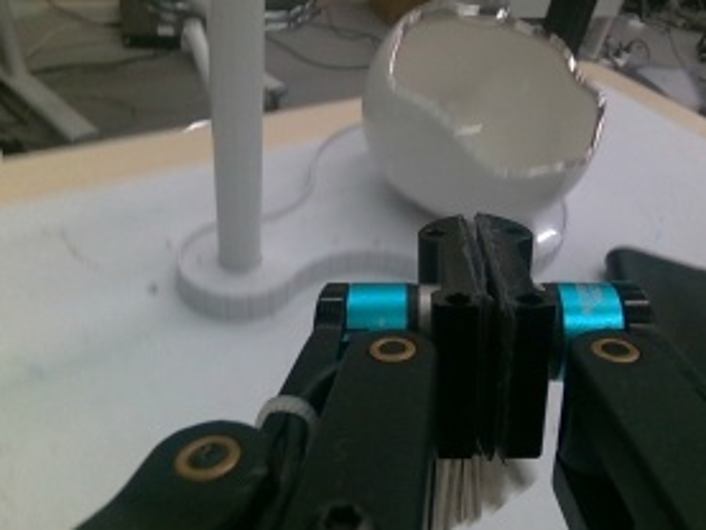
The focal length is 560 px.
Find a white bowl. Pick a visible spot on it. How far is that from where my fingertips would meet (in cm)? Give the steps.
Where the fingertips would meet: pixel (467, 296), depth ≈ 11.4 cm
White bowl: pixel (482, 100), depth ≈ 36.5 cm
Forward = object depth - fingertip depth = 36.5 - 11.4 = 25.1 cm
Right of the fingertips ≈ 3.1 cm
Down from the fingertips ≈ -11.3 cm
Straight-line distance = √(forward² + right² + down²) = √(25.1² + 3.1² + (-11.3)²) = 27.7 cm
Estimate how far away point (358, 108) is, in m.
0.485
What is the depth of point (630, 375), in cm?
6.8
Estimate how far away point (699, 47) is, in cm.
318.1
